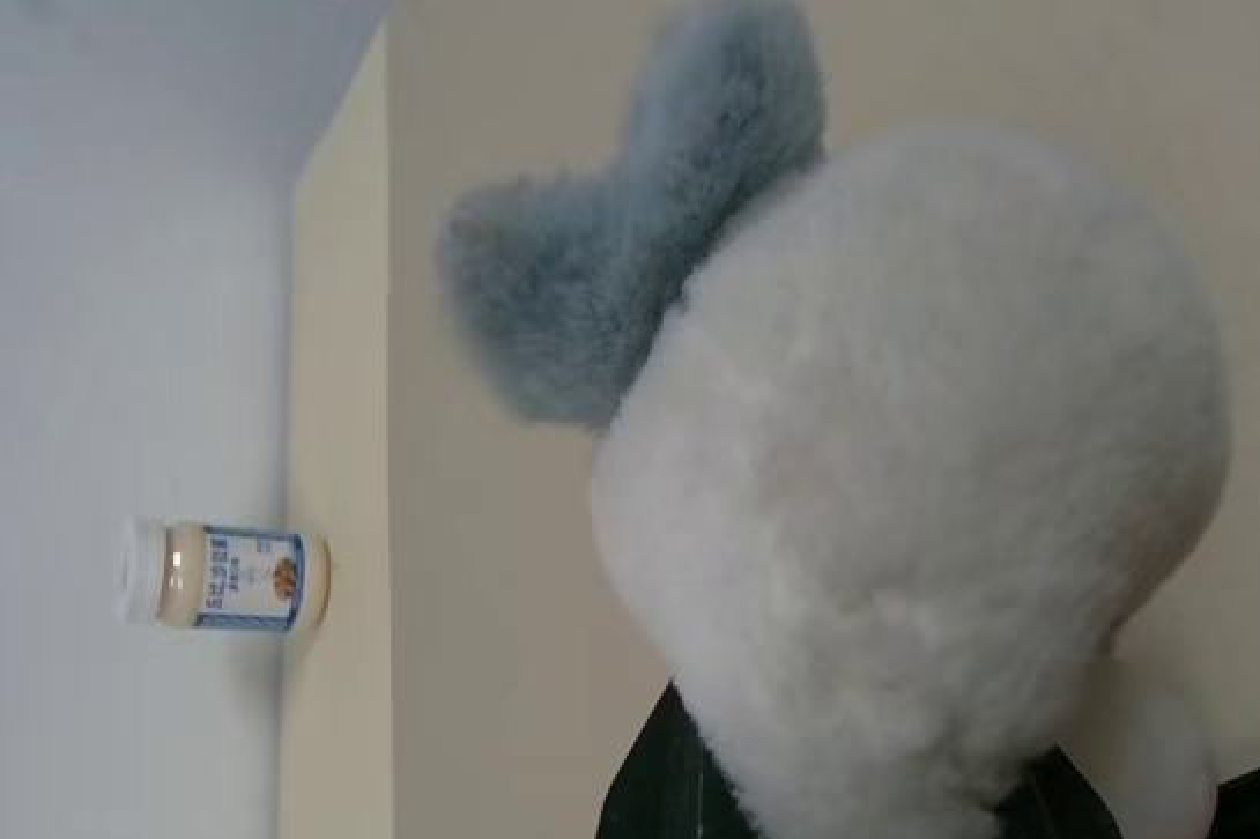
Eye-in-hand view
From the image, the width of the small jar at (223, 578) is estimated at 5.8 centimeters.
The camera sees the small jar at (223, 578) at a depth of 49.5 centimeters.
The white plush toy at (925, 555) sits 5.8 centimeters from the camera.
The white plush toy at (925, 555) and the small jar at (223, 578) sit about 52.9 centimeters from each other.
